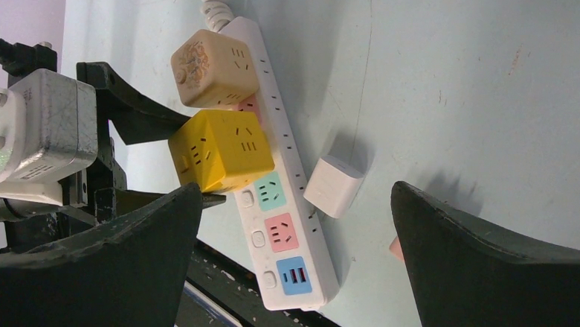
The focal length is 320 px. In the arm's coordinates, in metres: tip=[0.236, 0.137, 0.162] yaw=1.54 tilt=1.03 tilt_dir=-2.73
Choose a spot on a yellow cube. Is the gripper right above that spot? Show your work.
Yellow cube: pixel (218, 146)
Spot straight below the gripper: (400, 168)
Offset right in the image ~ -0.106 m
Offset up in the image ~ 0.021 m
Image right, in the arm's axes = (cos(yaw), sin(yaw)) = (cos(1.54), sin(1.54)) = (0.031, 1.000)
Image up, in the arm's axes = (-sin(yaw), cos(yaw)) = (-1.000, 0.031)
Move = offset right * image right + offset up * image up = -0.106 * (0.031, 1.000) + 0.021 * (-1.000, 0.031) = (-0.024, -0.105) m
New position = tip + move = (0.236, 0.137) + (-0.024, -0.105) = (0.212, 0.032) m
Length of the move = sqrt((-0.024)**2 + (-0.105)**2) = 0.108 m
Lined up (within 0.02 m)? 0.108 >= 0.02, so no
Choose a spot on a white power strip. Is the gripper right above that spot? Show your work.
White power strip: pixel (294, 270)
Spot straight below the gripper: (400, 168)
Offset right in the image ~ -0.092 m
Offset up in the image ~ -0.098 m
Image right, in the arm's axes = (cos(yaw), sin(yaw)) = (cos(1.54), sin(1.54)) = (0.031, 1.000)
Image up, in the arm's axes = (-sin(yaw), cos(yaw)) = (-1.000, 0.031)
Move = offset right * image right + offset up * image up = -0.092 * (0.031, 1.000) + (-0.098) * (-1.000, 0.031) = (0.095, -0.095) m
New position = tip + move = (0.236, 0.137) + (0.095, -0.095) = (0.331, 0.042) m
Length of the move = sqrt(0.095**2 + (-0.095)**2) = 0.134 m
Lined up (within 0.02 m)? 0.134 >= 0.02, so no
